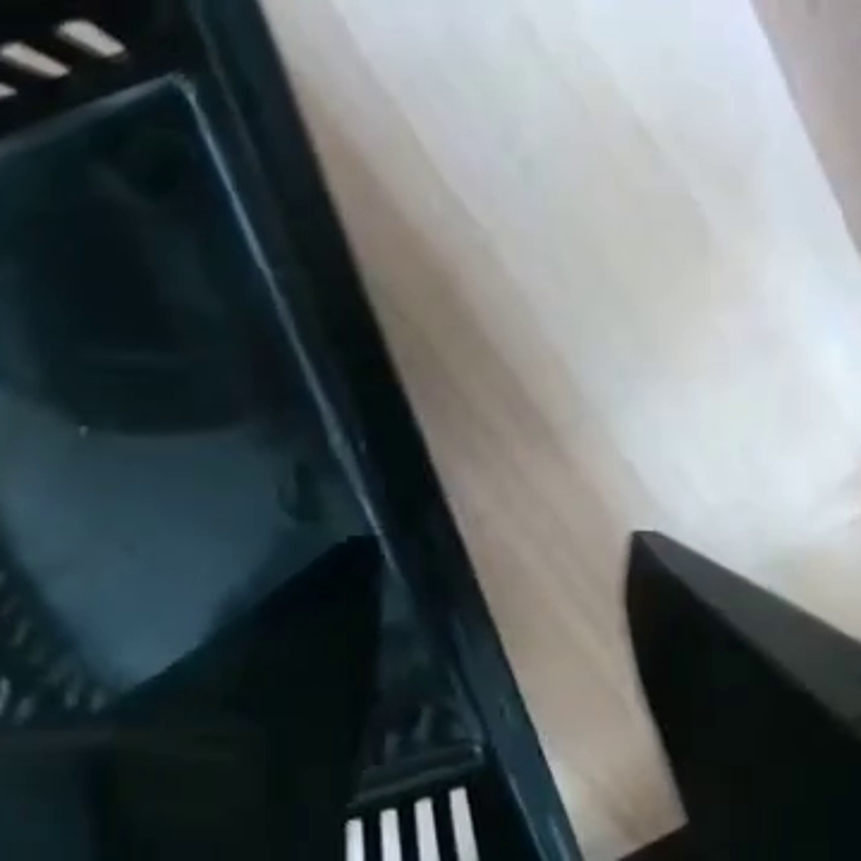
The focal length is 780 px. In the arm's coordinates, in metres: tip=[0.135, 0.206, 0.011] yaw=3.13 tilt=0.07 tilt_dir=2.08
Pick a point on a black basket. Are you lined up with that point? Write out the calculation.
Black basket: at (17, 431)
Going straight down, the gripper lands at: (487, 477)
Error right in the image ≈ -0.073 m
Error up in the image ≈ 0.013 m
Image right, in the arm's axes = (cos(yaw), sin(yaw)) = (cos(3.13), sin(3.13)) = (-1.000, 0.012)
Image up, in the arm's axes = (-sin(yaw), cos(yaw)) = (-0.012, -1.000)
Move = error right × image right + error up × image up = -0.073 × (-1.000, 0.012) + 0.013 × (-0.012, -1.000) = (0.073, -0.014) m
Target = tip + move = (0.135, 0.206) + (0.073, -0.014) = (0.208, 0.192) m
Distance to move = √(0.073² + (-0.014)²) = 0.074 m
Lined up (within 0.02 m)? 0.074 ≥ 0.02, so no
